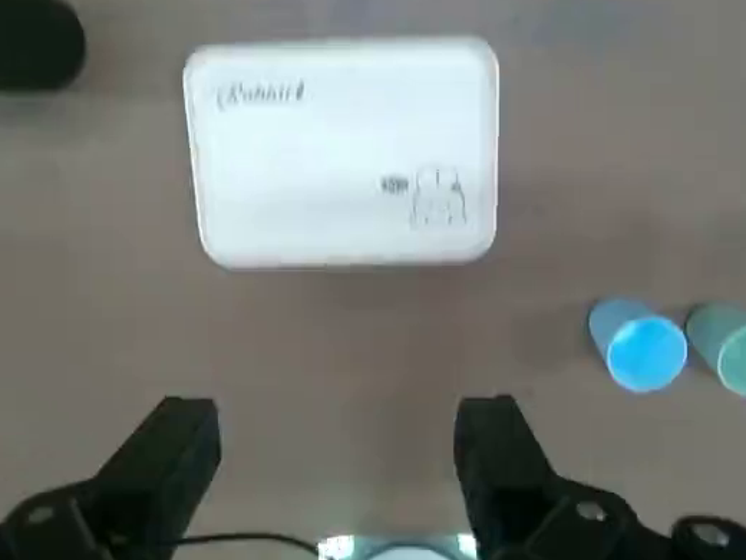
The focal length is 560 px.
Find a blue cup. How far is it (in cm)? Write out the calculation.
Pixel: (641, 346)
Edge pixels: (619, 299), (663, 387)
Apparent span = sqrt((663 - 619)^2 + (387 - 299)^2) = 98 px
Real span ≈ 9.3 cm
Depth = focal length * real span / apparent span = 560 * 9.3 / 98 = 53.1 cm
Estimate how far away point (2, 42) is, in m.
0.413
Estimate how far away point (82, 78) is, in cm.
54.7
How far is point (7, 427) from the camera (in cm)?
64.8
